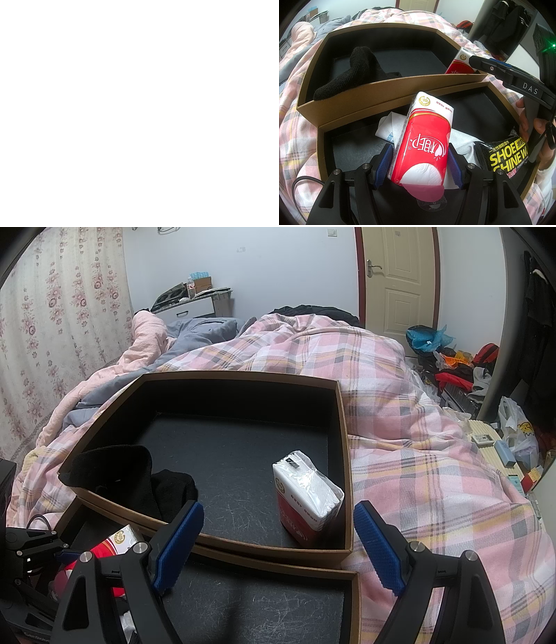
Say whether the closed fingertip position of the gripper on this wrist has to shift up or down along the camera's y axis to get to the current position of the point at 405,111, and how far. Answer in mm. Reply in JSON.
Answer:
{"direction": "up", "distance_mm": 42}

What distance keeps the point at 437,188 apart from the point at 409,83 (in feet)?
0.345

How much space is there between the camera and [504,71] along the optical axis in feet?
0.245

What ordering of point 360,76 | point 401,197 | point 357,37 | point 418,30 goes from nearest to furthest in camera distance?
point 360,76, point 401,197, point 357,37, point 418,30

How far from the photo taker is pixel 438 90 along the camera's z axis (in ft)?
0.459

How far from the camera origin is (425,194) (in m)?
0.075

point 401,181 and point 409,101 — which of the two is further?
point 409,101

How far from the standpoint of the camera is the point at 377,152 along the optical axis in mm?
118

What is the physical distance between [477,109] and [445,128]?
4.41 inches

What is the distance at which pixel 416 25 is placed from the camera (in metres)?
0.209

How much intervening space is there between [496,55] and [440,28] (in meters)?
1.255

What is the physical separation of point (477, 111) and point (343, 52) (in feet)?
1.110

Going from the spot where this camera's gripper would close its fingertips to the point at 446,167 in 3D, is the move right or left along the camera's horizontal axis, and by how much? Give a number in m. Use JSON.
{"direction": "right", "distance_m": 0.029}

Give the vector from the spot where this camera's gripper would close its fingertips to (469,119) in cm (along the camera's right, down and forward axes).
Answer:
(8.5, -3.0, 3.3)

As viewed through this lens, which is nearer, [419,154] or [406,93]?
[419,154]

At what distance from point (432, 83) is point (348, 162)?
0.145 metres

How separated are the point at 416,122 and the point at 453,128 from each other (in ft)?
0.248

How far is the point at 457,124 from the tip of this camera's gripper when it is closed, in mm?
68

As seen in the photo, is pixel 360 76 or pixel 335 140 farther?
pixel 335 140

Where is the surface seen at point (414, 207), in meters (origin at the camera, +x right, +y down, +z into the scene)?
(-0.005, 0.107, 0.092)

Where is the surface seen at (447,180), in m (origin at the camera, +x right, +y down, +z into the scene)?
(0.030, 0.068, 0.097)

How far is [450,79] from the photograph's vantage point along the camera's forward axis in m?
0.128

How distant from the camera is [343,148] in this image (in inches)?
4.34

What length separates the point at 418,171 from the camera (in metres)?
0.083

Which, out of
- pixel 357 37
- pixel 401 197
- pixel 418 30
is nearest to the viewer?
pixel 401 197

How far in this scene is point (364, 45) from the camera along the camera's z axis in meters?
0.203

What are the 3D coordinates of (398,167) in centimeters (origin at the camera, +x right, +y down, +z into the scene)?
(-1.7, 4.3, 8.3)
